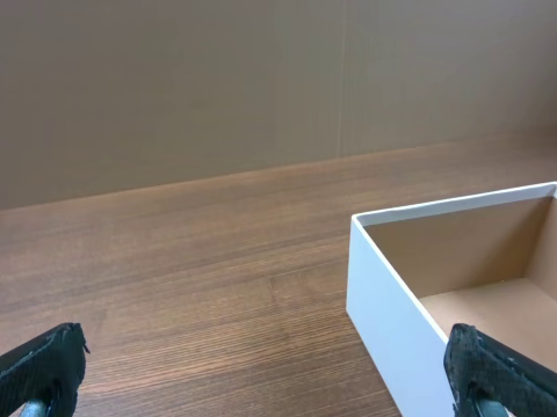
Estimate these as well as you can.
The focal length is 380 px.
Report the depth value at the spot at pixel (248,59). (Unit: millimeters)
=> about 546 mm
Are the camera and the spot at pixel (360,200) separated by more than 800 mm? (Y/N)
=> N
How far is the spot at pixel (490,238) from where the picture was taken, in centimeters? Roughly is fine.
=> about 33 cm
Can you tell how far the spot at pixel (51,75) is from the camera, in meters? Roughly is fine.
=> about 0.49 m
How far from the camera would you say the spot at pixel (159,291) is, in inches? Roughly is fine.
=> about 15 in
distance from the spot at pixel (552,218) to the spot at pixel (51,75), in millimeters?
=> about 594 mm
